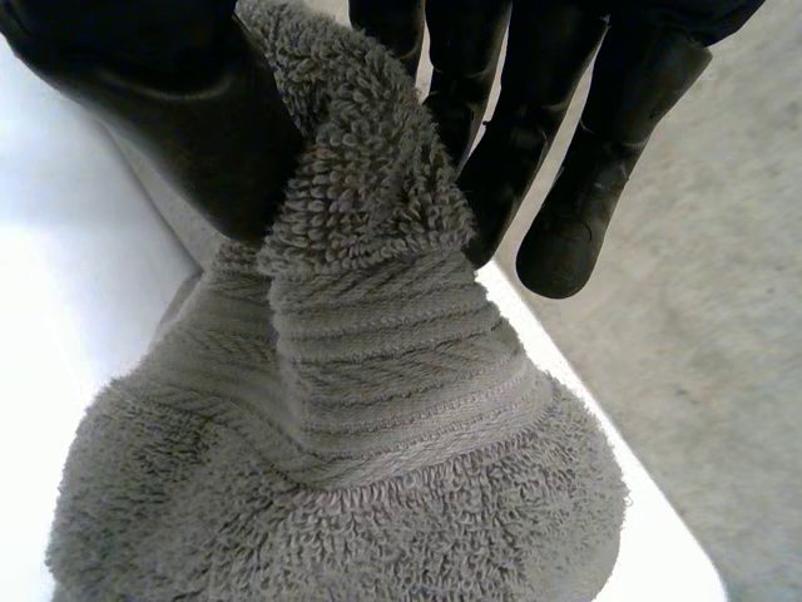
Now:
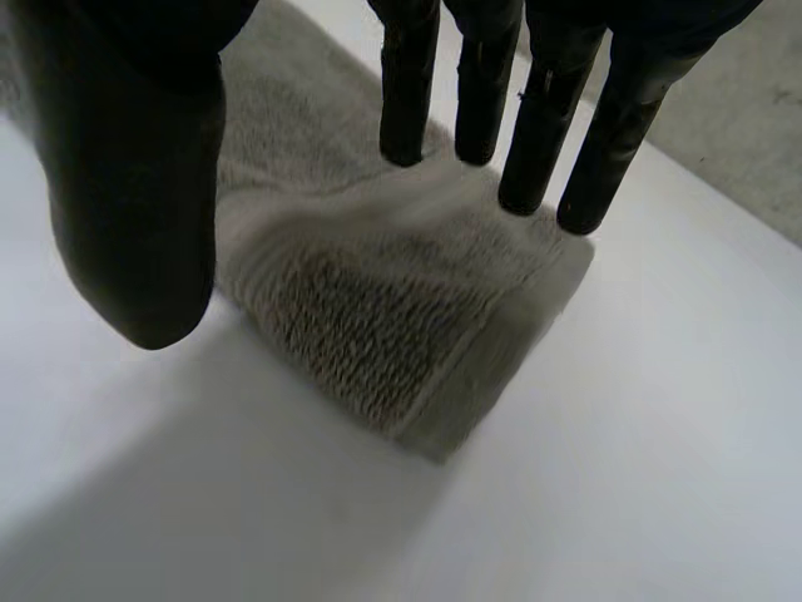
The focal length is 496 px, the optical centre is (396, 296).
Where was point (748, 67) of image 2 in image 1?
[662, 362]
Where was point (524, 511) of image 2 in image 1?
out of view
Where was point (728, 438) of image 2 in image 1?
out of view
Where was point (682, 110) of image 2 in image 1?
[612, 372]
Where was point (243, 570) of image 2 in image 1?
out of view
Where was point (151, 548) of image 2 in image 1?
out of view
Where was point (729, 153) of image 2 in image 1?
[639, 417]
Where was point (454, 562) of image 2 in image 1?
out of view
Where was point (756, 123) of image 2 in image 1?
[661, 404]
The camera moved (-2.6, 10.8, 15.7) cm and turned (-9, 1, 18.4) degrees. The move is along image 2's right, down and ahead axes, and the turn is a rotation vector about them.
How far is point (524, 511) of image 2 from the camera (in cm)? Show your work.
Same point in image 1: out of view, so can't triangulate
Depth by eye ≈ 25.9 cm
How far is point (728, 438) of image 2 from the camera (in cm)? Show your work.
Same point in image 1: out of view, so can't triangulate
Depth by eye ≈ 33.8 cm
